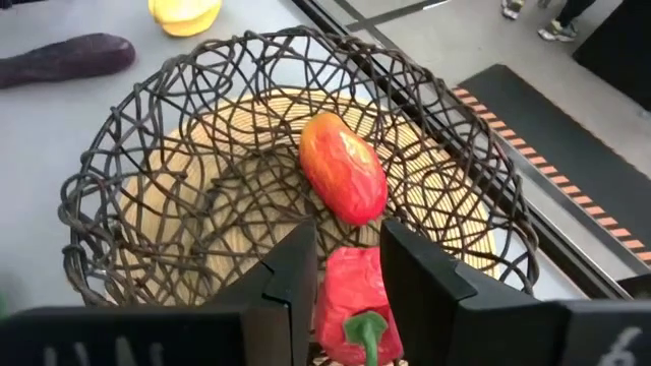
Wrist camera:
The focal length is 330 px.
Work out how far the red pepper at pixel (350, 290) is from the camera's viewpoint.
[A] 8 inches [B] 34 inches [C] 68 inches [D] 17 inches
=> [A]
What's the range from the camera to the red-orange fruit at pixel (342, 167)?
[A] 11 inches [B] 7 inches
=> [A]
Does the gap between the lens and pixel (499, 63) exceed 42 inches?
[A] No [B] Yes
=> [B]
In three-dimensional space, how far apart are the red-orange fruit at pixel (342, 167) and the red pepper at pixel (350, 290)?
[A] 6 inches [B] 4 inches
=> [B]
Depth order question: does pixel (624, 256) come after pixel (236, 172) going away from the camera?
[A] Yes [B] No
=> [A]
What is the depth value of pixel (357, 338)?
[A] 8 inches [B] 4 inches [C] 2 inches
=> [A]
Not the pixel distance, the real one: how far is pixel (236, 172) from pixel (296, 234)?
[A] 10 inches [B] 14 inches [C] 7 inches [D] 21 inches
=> [A]
